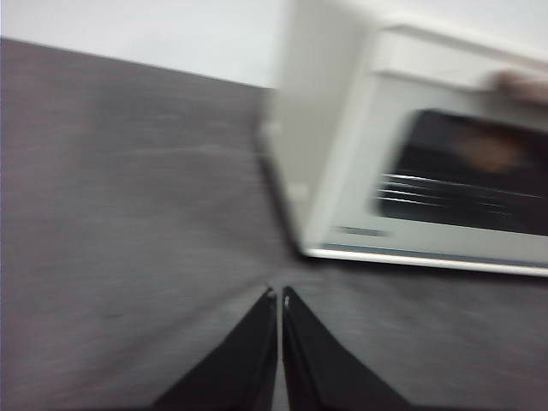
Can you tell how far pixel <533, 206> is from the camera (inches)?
12.6 inches
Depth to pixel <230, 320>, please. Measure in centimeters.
26.8 centimeters
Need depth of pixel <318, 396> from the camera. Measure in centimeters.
6.8 centimeters
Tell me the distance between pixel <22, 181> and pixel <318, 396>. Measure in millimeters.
351 millimeters
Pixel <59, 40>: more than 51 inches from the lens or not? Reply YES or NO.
NO
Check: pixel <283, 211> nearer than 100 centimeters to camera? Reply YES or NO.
YES
